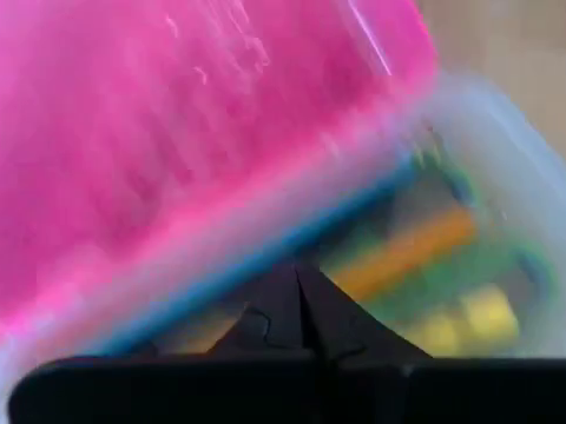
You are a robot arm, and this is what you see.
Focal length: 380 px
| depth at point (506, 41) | 18.7 cm |
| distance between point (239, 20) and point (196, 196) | 8.7 cm |
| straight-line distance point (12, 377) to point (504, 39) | 25.9 cm |
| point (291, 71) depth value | 17.5 cm |
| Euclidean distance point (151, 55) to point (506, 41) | 17.0 cm |
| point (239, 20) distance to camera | 17.9 cm |
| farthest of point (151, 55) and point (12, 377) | point (151, 55) |
